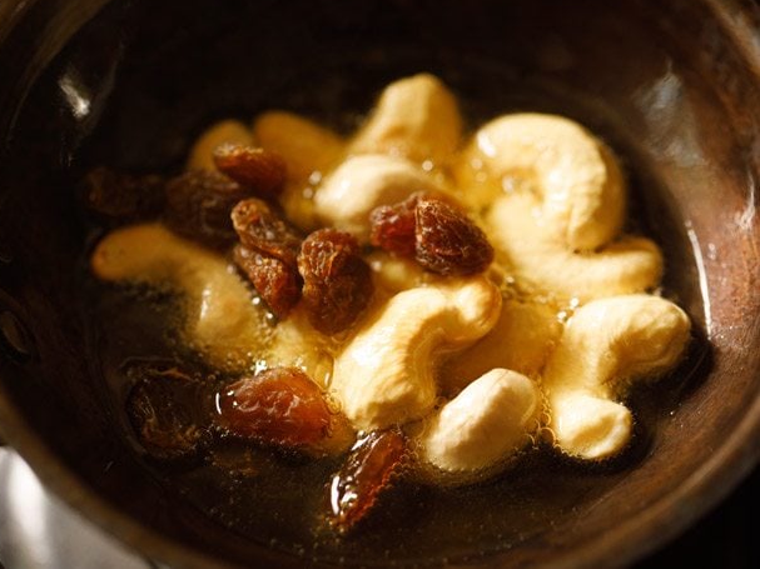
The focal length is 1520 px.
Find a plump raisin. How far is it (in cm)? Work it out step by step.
Location: (276, 409)
Edge pixels: (217, 402), (332, 414)
Size in the image = √((332 - 217)² + (414 - 402)²) = 116 px
Physical size ≈ 1.4 cm
Distance from the camera = focal length × physical size / size in the image = 1520 × 1.4 / 116 = 18.3 cm
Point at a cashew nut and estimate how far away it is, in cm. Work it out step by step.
Location: (197, 281)
Edge pixels: (114, 230), (261, 349)
Size in the image = √((261 - 114)² + (349 - 230)²) = 189 px
Physical size ≈ 2.5 cm
Distance from the camera = focal length × physical size / size in the image = 1520 × 2.5 / 189 = 20.1 cm
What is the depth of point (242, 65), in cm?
22.2
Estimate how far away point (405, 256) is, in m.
0.199
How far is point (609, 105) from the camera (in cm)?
21.7
